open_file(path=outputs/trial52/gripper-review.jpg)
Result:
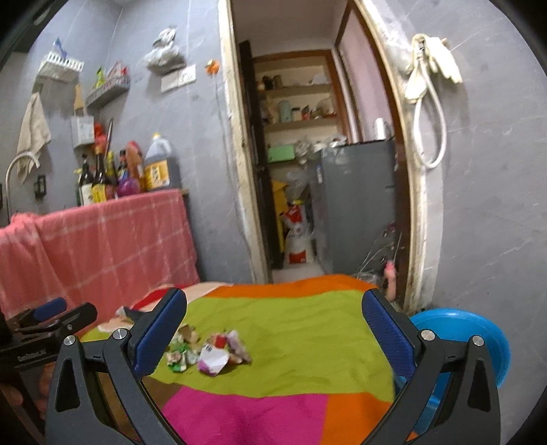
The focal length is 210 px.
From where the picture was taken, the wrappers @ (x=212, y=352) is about 21.8 centimetres away.
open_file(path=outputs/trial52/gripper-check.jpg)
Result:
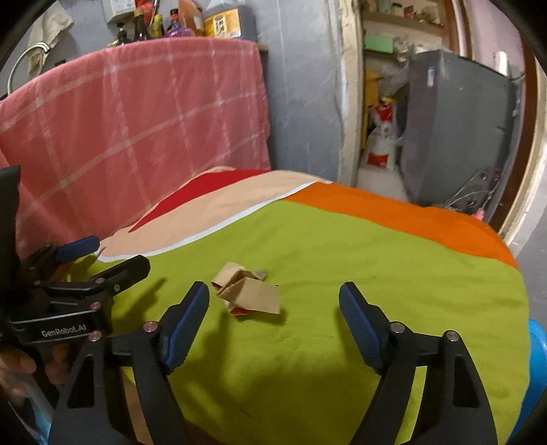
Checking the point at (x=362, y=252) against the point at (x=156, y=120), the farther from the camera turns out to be the point at (x=156, y=120).
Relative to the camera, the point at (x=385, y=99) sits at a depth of 110.3 centimetres.
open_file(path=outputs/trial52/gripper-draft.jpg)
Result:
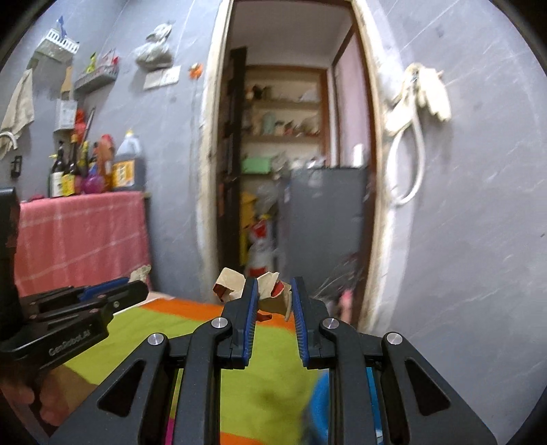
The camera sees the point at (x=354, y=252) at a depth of 116.7 centimetres.
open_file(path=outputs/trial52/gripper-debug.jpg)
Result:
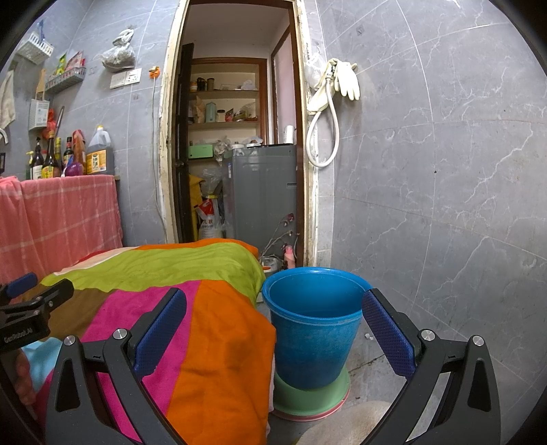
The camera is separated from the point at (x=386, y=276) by 72.9 centimetres.
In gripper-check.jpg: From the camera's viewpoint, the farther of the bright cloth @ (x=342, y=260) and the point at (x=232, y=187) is the point at (x=232, y=187).
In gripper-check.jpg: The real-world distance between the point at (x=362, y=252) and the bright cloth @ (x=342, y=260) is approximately 2.1 centimetres.
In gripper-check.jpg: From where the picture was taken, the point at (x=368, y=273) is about 15.2 centimetres away.
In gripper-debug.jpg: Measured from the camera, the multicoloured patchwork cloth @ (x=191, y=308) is 25.6 centimetres away.
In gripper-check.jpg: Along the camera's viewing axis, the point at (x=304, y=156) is 62.6 centimetres out.
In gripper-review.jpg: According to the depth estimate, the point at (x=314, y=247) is 173.8 centimetres from the camera.
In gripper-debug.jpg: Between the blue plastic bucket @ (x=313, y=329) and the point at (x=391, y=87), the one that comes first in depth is the blue plastic bucket @ (x=313, y=329).
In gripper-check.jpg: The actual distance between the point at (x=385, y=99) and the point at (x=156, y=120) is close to 149.3 centimetres.
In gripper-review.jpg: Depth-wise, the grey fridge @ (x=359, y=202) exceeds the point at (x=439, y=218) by 40.0 centimetres.
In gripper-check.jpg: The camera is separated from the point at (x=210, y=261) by 17.4 centimetres.
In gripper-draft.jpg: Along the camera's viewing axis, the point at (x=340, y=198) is 111.9 centimetres out.
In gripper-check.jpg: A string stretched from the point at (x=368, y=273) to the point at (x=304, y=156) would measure 54.1 centimetres.
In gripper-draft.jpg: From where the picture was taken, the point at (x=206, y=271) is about 79.4 centimetres away.
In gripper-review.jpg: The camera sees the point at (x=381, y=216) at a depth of 110.2 centimetres.
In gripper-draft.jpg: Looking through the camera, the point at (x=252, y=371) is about 22.9 centimetres away.
